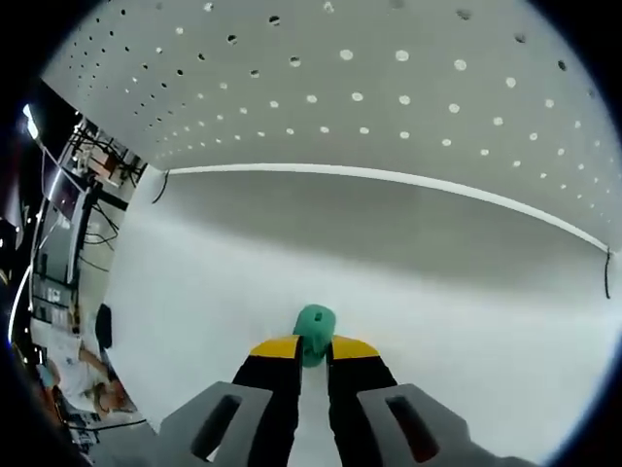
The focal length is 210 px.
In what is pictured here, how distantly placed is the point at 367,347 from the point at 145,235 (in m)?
0.339

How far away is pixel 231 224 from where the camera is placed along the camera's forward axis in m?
0.183

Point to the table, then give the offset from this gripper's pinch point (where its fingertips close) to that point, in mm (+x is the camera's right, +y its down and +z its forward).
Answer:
(244, 272), offset (-69, -29, 34)

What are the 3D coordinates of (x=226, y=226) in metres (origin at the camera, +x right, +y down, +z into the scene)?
(-0.083, -0.014, 0.184)

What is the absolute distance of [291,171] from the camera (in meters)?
0.178

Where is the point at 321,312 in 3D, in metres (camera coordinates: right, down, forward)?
(0.004, 0.046, 0.126)

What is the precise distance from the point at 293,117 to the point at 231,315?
157mm

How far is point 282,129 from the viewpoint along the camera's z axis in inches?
5.07

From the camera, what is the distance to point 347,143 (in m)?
0.126

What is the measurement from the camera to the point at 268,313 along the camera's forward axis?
0.145 meters

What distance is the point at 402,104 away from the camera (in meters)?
0.080

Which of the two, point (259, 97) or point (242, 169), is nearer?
point (259, 97)

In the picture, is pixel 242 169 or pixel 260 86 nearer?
pixel 260 86

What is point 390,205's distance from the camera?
0.141 metres

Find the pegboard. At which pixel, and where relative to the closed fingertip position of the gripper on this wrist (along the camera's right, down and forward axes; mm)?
(389, 88), offset (24, -128, -54)

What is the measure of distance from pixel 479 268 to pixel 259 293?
0.164 m

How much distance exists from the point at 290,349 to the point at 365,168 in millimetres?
133

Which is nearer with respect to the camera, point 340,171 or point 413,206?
point 413,206

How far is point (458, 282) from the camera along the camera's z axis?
110mm
